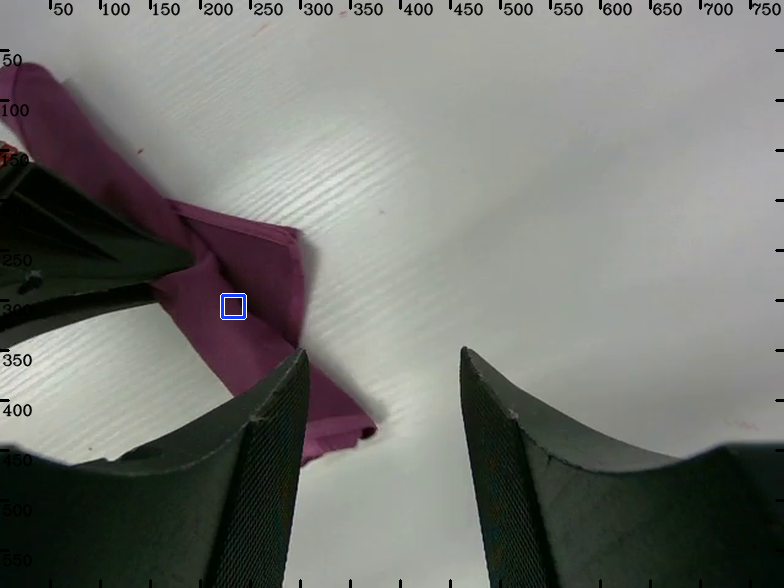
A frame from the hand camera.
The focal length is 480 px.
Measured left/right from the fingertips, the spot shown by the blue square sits 8.0 cm to the left.
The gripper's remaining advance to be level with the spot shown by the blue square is 7.8 cm.
